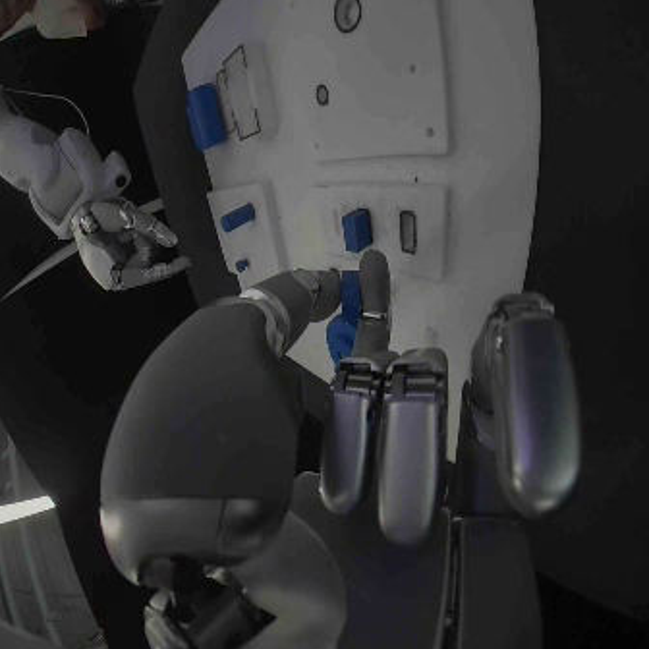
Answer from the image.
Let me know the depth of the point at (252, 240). Around 12.0 inches
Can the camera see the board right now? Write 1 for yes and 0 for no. 1
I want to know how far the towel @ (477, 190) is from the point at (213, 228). No towel in view, so I can't say.
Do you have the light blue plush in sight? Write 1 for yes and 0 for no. 0
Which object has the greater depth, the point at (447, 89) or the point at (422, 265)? The point at (422, 265)
